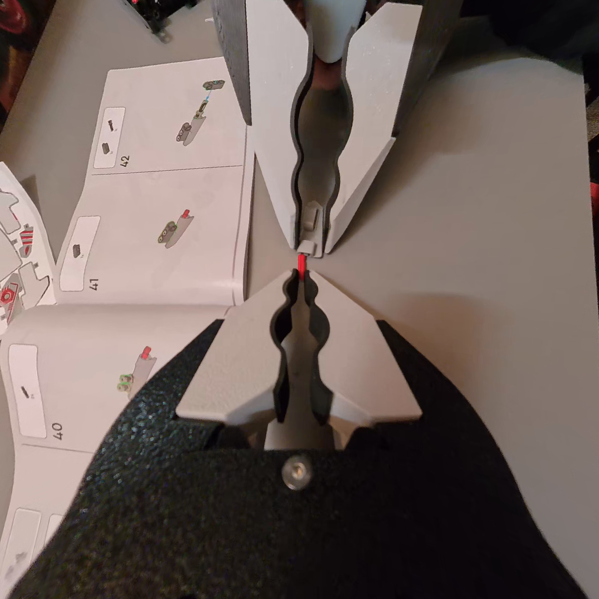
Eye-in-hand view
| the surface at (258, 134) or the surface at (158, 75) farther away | The surface at (158, 75) |
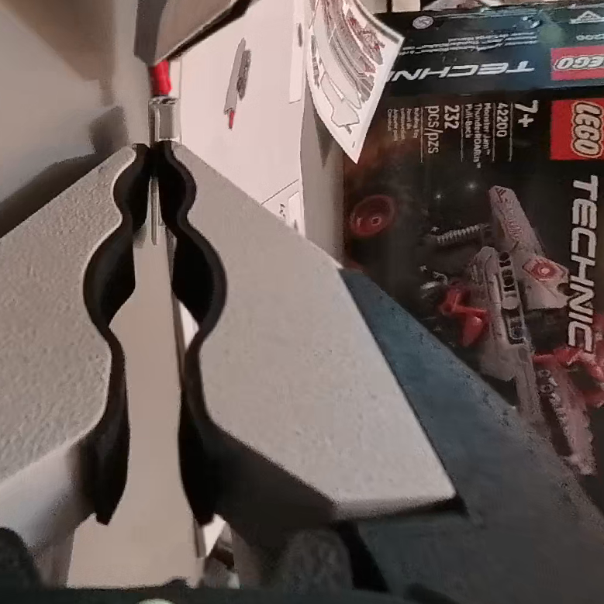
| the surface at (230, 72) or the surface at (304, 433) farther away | The surface at (230, 72) |
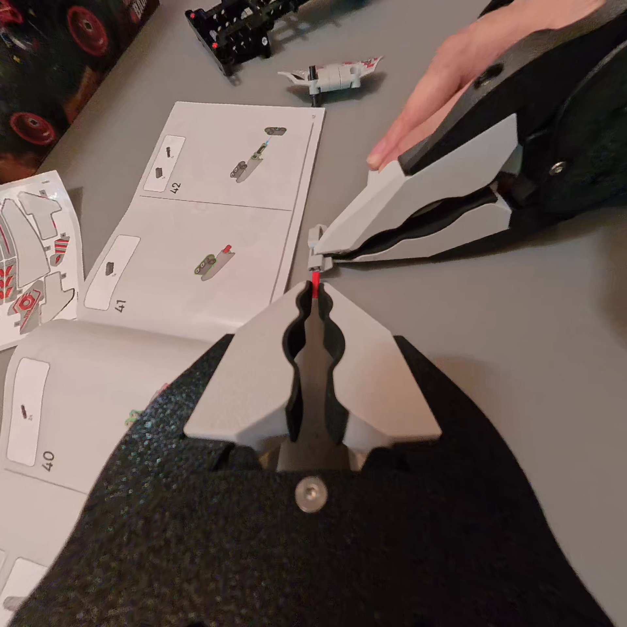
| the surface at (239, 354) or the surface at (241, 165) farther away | The surface at (241, 165) |
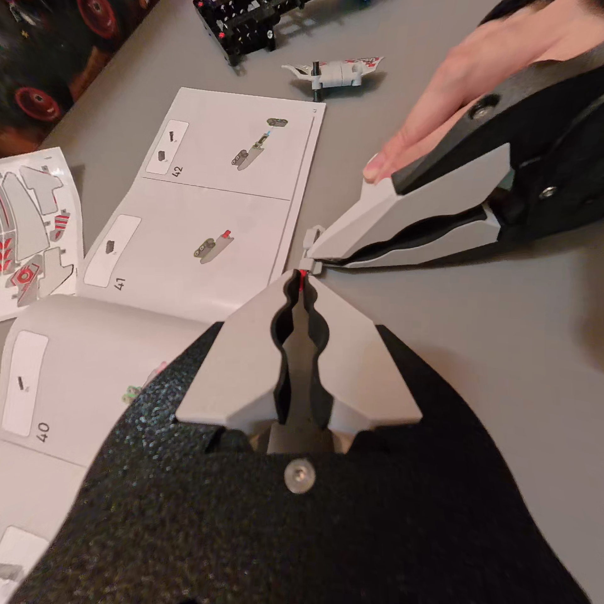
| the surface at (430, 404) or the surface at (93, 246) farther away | The surface at (93, 246) |
